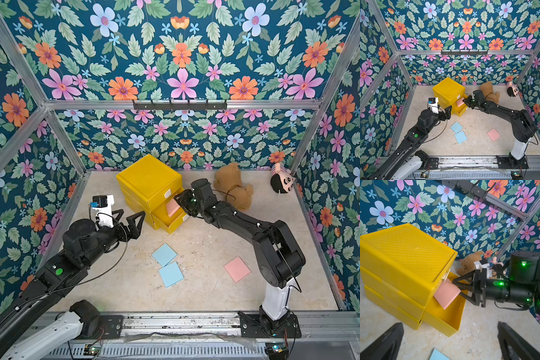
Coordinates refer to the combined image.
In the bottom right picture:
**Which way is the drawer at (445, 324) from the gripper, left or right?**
Relative to my fingers, the drawer at (445, 324) is on my left.

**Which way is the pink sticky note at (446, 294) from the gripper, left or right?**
Relative to my fingers, the pink sticky note at (446, 294) is on my left.

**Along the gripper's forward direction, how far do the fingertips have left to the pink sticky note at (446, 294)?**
The fingertips would come level with the pink sticky note at (446, 294) after a forward move of 0.162 metres.

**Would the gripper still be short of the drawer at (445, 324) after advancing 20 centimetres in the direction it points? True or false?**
False.

